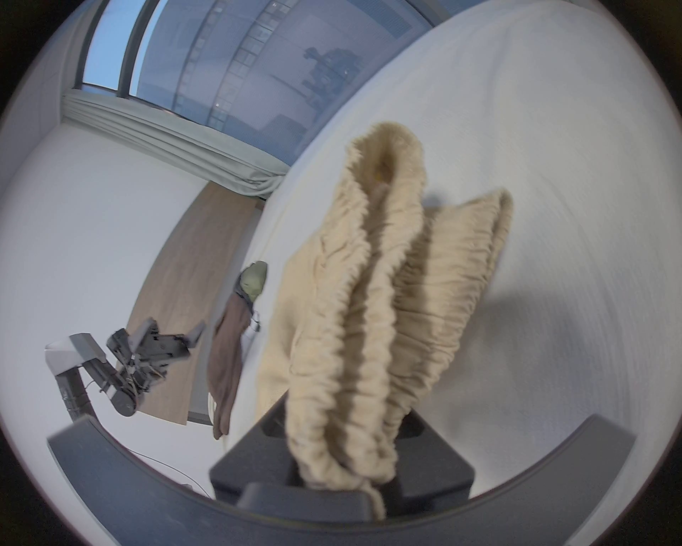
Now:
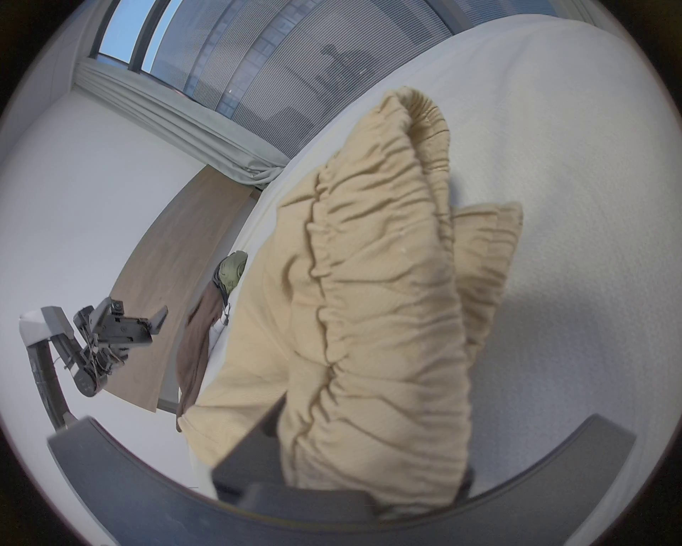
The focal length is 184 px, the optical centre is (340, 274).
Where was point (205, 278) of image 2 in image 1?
[225, 290]
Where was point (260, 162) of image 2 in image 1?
[261, 173]
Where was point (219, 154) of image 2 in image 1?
[220, 169]
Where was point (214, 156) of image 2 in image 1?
[215, 171]
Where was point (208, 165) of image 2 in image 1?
[210, 181]
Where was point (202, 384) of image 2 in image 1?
[238, 390]
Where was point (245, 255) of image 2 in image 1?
[265, 264]
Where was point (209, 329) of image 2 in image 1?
[240, 337]
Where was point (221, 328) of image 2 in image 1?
[253, 335]
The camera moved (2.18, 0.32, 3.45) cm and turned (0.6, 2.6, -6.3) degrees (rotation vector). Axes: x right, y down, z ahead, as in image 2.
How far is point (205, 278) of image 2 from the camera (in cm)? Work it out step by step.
In image 1: (225, 290)
Lens distortion: too large to triangulate
Depth by eye ≈ 84.4 cm
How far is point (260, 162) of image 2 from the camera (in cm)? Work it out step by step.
In image 1: (261, 173)
Lens distortion: too large to triangulate
Depth by eye ≈ 104.9 cm
